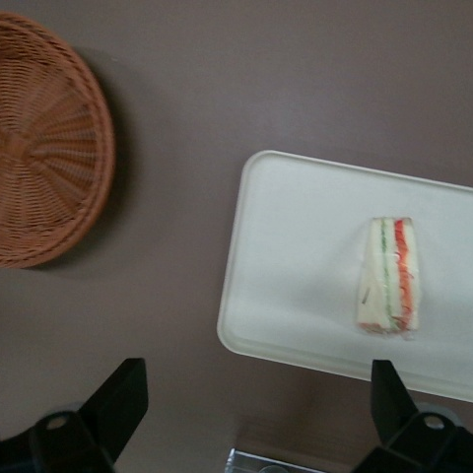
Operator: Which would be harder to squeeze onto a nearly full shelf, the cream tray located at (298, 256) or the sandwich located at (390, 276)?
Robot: the cream tray
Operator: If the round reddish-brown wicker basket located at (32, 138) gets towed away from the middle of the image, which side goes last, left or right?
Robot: right
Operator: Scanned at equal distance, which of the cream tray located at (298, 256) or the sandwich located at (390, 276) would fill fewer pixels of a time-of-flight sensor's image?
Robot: the sandwich
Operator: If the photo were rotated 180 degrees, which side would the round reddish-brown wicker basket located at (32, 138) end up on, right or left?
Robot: right
